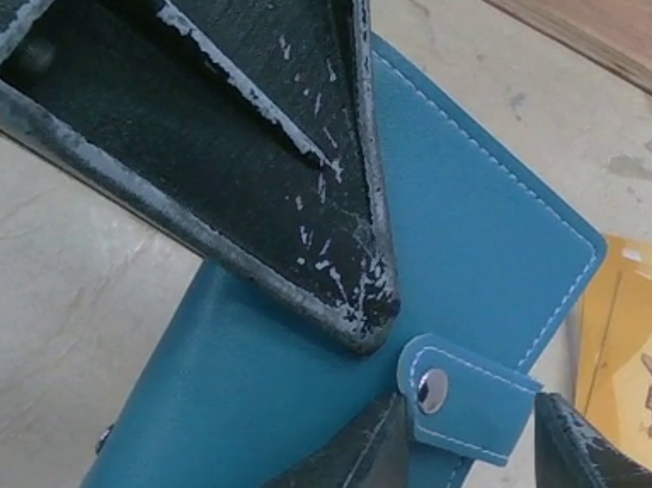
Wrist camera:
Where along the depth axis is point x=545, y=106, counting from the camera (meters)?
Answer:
0.346 m
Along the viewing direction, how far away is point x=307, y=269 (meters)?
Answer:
0.129 m
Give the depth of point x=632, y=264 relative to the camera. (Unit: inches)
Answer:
11.7 in
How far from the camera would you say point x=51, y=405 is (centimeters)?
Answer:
25.4 cm
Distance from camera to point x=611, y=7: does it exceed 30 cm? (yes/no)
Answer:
yes
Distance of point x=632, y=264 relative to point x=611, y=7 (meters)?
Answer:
0.153 m
